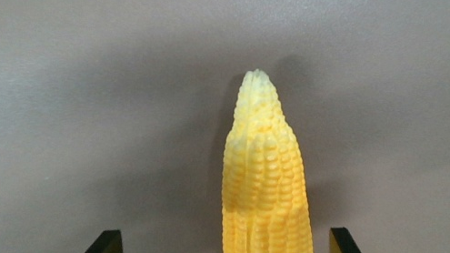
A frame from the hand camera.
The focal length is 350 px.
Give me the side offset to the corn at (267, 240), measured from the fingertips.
1.9 cm right
